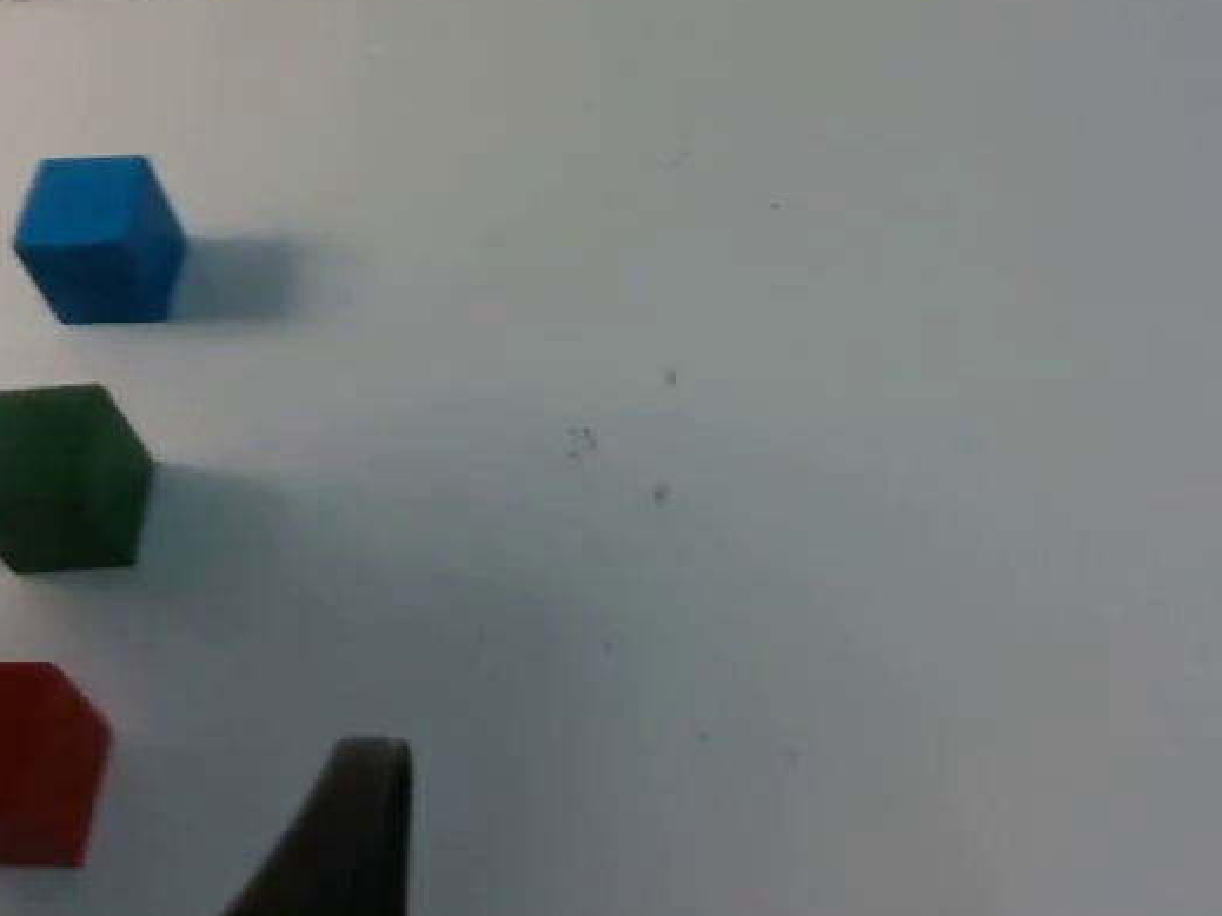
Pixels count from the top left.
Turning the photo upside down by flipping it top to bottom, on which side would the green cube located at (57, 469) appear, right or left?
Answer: left
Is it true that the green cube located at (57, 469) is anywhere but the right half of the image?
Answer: yes
